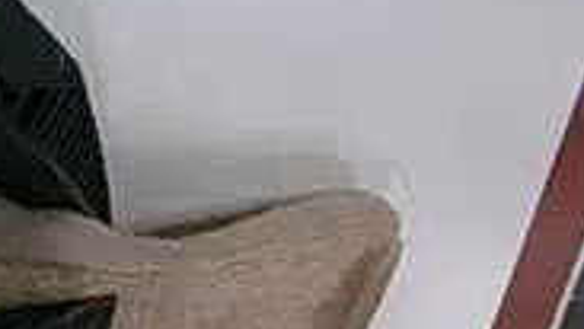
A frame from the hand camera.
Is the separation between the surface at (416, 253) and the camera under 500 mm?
Yes.
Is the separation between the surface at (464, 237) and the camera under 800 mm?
Yes.
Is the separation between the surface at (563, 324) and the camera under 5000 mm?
Yes.
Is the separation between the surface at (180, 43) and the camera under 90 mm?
No.
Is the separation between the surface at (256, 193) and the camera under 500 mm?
Yes.
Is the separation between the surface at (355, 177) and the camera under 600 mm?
Yes.
